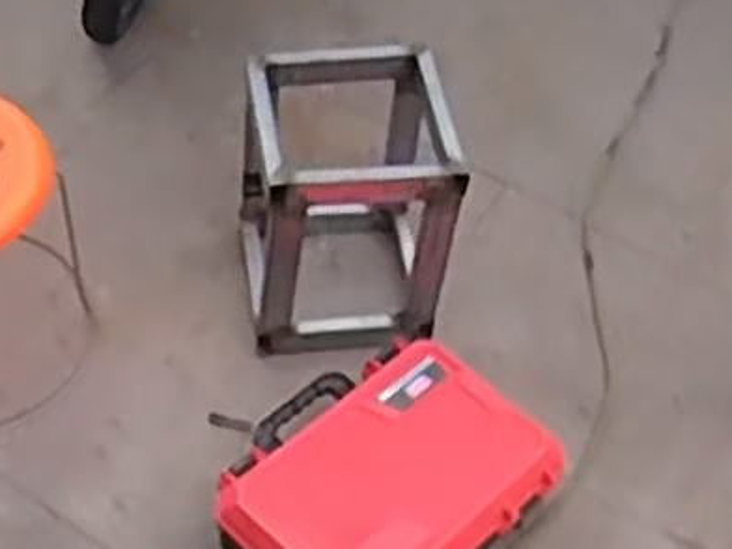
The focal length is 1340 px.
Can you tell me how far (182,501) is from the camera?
1624mm

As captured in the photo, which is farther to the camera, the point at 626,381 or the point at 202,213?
the point at 202,213

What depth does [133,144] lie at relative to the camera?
2.07 meters

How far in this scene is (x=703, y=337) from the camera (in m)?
1.87

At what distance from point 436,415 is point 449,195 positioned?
269mm

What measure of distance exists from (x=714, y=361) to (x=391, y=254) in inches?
18.27

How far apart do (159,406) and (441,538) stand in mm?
429

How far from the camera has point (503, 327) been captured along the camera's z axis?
1846 millimetres

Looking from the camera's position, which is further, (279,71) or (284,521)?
(279,71)

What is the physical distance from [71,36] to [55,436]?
72.7 cm

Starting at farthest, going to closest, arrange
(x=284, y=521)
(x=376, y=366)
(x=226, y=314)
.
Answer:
(x=226, y=314)
(x=376, y=366)
(x=284, y=521)

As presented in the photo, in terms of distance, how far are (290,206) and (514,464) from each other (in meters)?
0.40

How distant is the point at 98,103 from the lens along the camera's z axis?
207.1cm

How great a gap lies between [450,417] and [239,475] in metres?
0.27

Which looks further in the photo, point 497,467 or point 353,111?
point 353,111

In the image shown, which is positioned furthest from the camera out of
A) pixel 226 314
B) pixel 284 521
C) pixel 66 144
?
pixel 66 144

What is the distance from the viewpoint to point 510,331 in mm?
1841

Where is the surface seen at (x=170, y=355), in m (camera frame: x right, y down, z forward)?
(-0.266, 0.111, 1.817)

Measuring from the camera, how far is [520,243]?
191.9 centimetres

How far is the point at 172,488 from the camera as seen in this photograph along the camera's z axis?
5.358 feet

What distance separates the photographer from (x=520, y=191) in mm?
1962

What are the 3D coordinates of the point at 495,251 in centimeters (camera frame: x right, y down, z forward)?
(18.3, -3.3, 190.9)

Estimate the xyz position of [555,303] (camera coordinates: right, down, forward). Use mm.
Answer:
(260, 40, 1866)
